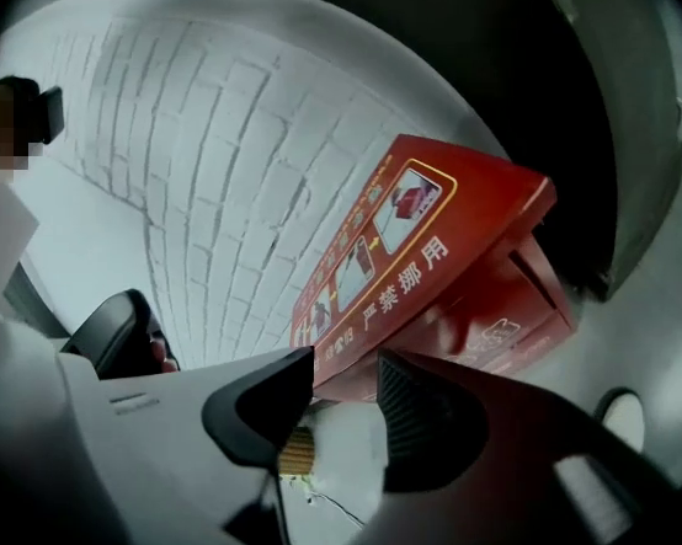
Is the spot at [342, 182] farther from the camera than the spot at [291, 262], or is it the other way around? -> spot at [291, 262]
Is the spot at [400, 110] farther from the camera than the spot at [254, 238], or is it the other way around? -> spot at [254, 238]
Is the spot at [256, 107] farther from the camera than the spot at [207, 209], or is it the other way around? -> spot at [207, 209]
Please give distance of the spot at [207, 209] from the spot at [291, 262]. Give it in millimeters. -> 200
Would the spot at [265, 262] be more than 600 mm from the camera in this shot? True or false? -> False.
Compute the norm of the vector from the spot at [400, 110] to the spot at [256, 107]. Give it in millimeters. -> 221
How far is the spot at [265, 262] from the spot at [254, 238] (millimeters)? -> 61
